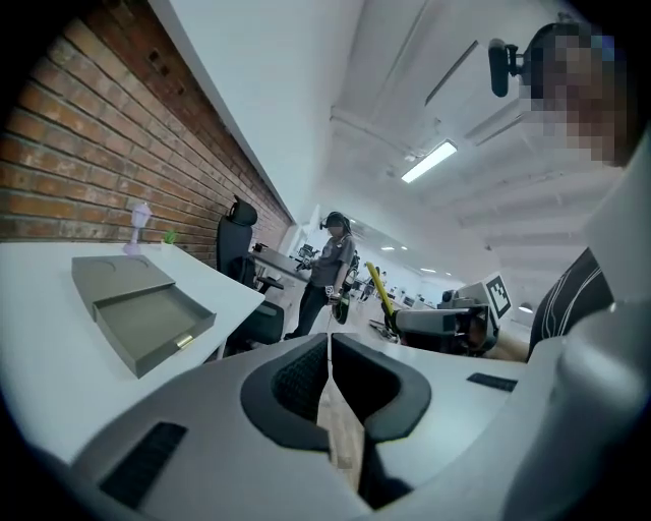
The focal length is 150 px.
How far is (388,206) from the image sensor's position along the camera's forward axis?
316.0 cm

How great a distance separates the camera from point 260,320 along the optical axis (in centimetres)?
86.9

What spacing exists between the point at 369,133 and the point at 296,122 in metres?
1.20

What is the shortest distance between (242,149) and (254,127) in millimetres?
168

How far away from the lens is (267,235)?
6.792 feet

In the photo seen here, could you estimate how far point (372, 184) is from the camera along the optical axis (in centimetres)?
308.8

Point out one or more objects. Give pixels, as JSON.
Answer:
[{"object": "grey box", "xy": [137, 308]}]

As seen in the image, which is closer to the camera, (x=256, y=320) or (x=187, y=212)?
(x=187, y=212)

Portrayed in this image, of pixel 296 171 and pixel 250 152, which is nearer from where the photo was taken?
pixel 250 152

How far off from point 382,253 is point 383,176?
2.02 meters

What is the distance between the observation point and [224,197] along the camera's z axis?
0.88 meters

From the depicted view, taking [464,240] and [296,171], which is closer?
[296,171]

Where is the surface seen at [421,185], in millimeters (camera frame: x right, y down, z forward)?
(1874, -1459, 2575)

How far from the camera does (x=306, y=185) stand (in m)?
2.32

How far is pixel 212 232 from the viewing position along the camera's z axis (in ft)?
2.99

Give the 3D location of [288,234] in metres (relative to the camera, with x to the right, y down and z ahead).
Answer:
(-0.791, -0.522, 3.117)

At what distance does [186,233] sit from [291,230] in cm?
249.1

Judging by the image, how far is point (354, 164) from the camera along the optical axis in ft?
9.19
